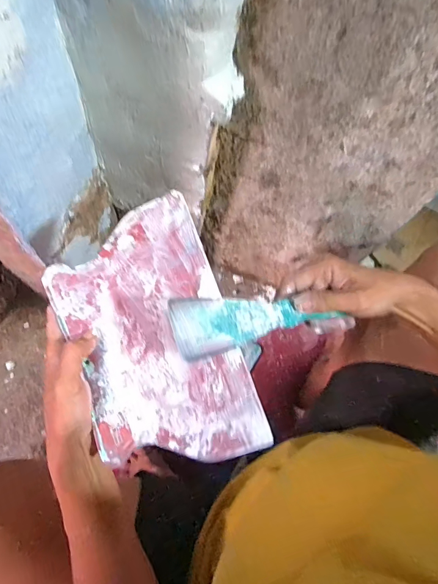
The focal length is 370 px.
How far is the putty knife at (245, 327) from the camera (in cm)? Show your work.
Edge pixels: (169, 318), (346, 318)
Physical size parallel to the image plane ≈ 15.0 cm
Apparent size = 346 - 169 = 177 px
Depth = focal length · physical size / apparent size = 370 · 15.0 / 177 = 31.4 cm
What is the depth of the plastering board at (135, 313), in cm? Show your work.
Edge pixels: (130, 211), (222, 461)
Physical size parallel to the image plane ≈ 22.3 cm
Apparent size = √((222 - 130)² + (461 - 211)²) = 266 px
Depth = focal length · physical size / apparent size = 370 · 22.3 / 266 = 31.0 cm
